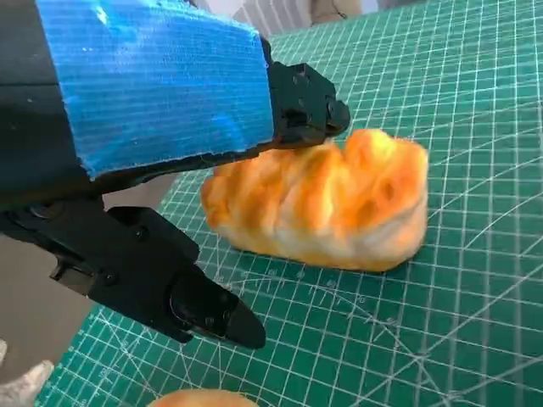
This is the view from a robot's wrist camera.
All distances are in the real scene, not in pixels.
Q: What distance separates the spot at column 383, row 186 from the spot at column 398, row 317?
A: The spot at column 383, row 186 and the spot at column 398, row 317 sit about 5.3 centimeters from each other.
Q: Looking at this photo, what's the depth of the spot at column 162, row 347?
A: The estimated depth of the spot at column 162, row 347 from the camera is 16.8 centimeters.
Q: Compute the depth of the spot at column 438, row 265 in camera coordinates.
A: The camera sees the spot at column 438, row 265 at a depth of 14.0 centimeters.
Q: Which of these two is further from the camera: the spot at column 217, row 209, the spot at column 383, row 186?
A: Depth comparison of the spot at column 217, row 209 and the spot at column 383, row 186: the farther is the spot at column 217, row 209.
